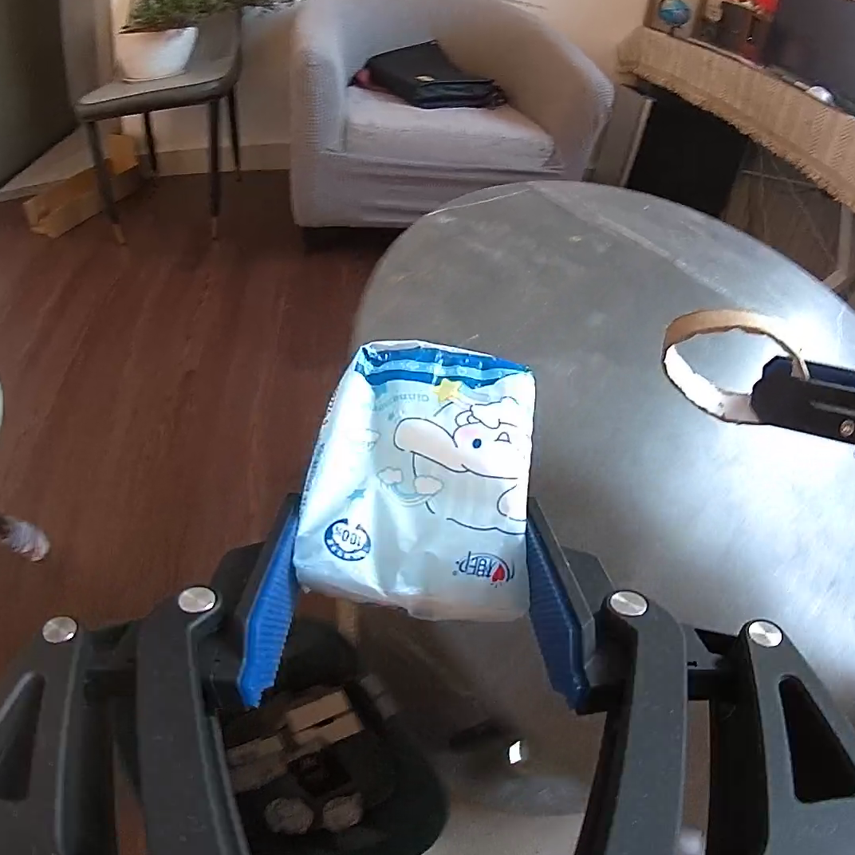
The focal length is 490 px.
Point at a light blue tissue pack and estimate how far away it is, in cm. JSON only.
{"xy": [411, 514], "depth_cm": 10.7}
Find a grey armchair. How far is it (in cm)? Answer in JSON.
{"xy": [372, 158], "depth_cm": 95.1}
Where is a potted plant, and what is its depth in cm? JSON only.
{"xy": [159, 35], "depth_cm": 86.2}
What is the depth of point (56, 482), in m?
0.675
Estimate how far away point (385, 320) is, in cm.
22.9
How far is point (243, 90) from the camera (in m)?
1.300
